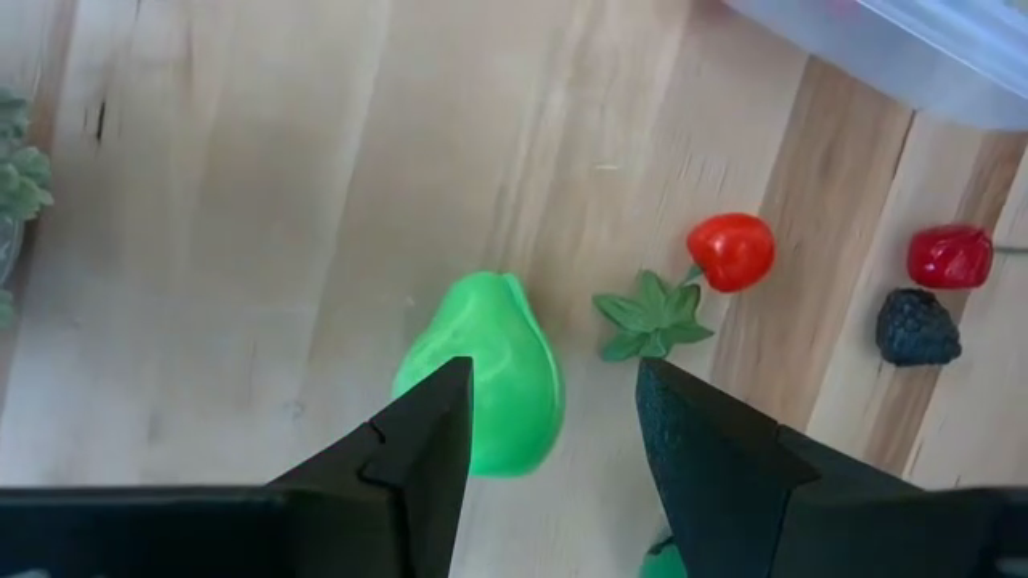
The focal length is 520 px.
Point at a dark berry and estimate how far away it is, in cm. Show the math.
Position in the image: (916, 326)
Edge pixels: (918, 289), (918, 365)
Size in the image = 365 - 289 = 76 px
Physical size ≈ 2.6 cm
Depth = focal length · physical size / size in the image = 520 · 2.6 / 76 = 17.8 cm
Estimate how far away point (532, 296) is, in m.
0.178
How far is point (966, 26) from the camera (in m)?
0.119
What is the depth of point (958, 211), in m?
0.185
